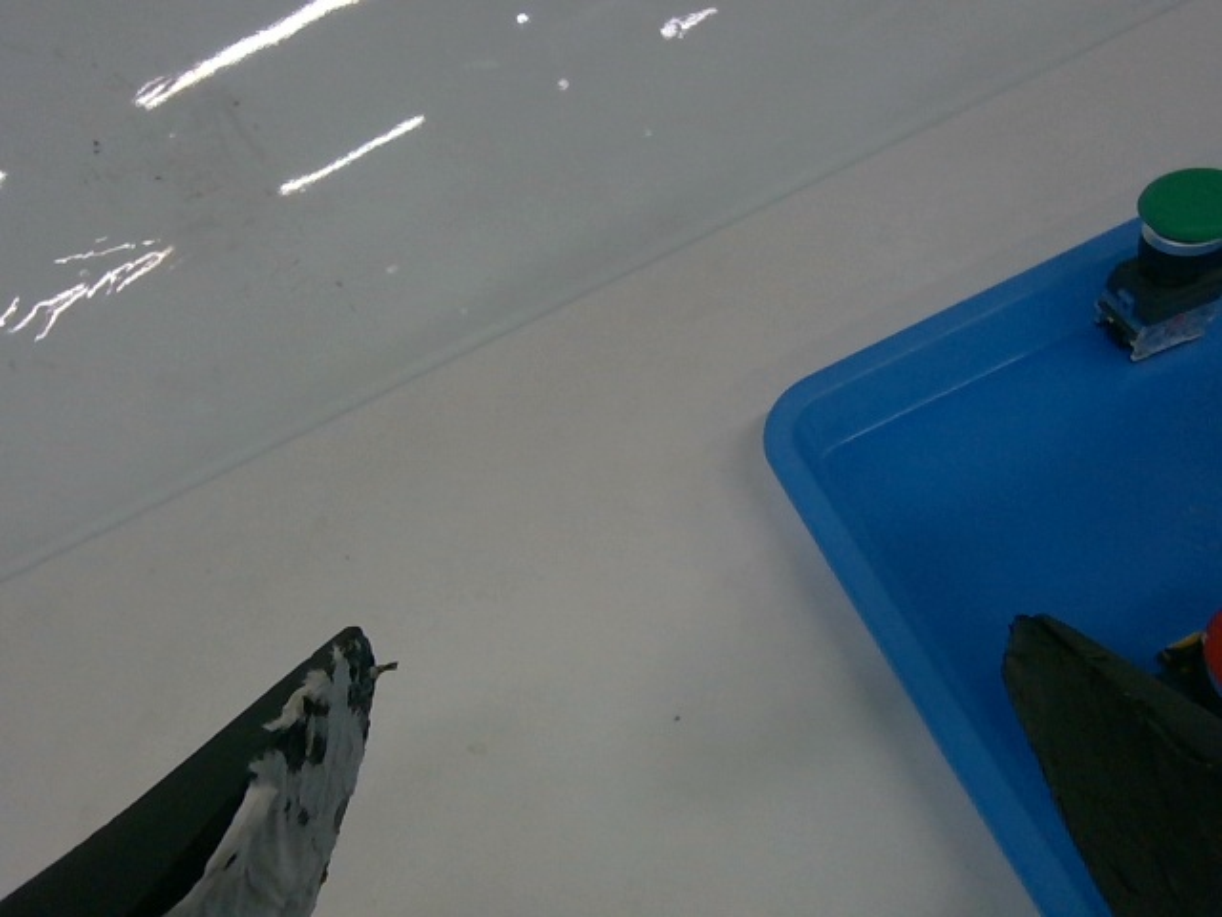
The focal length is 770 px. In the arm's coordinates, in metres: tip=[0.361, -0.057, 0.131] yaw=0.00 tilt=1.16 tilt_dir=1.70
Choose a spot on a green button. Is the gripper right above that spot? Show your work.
Green button: at (1182, 209)
Spot straight below the gripper: (840, 874)
Offset right in the picture: about 0.168 m
Offset up in the picture: about 0.206 m
Picture right, in the arm's axes = (cos(yaw), sin(yaw)) = (cos(0.00), sin(0.00)) = (1.000, 0.000)
Picture up, in the arm's axes = (-sin(yaw), cos(yaw)) = (0.000, 1.000)
Move = offset right * picture right + offset up * picture up = 0.168 * (1.000, 0.000) + 0.206 * (0.000, 1.000) = (0.168, 0.206) m
Target = tip + move = (0.361, -0.057) + (0.168, 0.206) = (0.529, 0.149) m
Length of the move = sqrt(0.168^2 + 0.206^2) = 0.266 m
Lined up (within 0.02 m)? 0.266 >= 0.02, so no
